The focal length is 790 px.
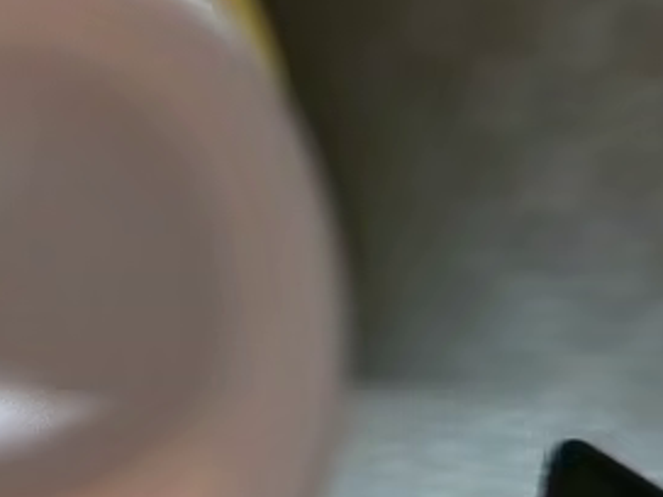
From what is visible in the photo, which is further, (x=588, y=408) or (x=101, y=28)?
(x=588, y=408)

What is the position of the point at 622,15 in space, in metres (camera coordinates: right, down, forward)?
(0.050, -0.041, 0.145)

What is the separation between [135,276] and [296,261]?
0.095ft

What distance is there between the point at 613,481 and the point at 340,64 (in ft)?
0.272

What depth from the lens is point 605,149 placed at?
14.7 centimetres

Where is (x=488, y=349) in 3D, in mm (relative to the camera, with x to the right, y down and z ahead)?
(27, 18, 149)

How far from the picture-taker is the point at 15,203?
13.6cm

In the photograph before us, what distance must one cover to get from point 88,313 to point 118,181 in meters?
0.024

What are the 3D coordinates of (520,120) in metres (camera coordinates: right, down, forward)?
(0.033, -0.023, 0.145)

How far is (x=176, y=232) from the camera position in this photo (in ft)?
0.457

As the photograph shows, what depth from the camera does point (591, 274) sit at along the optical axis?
0.149 metres

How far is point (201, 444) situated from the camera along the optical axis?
144mm

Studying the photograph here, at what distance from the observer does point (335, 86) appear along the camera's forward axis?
0.463 ft

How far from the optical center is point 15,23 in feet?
0.432

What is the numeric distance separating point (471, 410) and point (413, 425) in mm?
11

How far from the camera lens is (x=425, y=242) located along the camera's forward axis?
0.478ft

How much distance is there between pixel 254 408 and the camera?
14.4 centimetres

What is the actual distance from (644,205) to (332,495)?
76mm
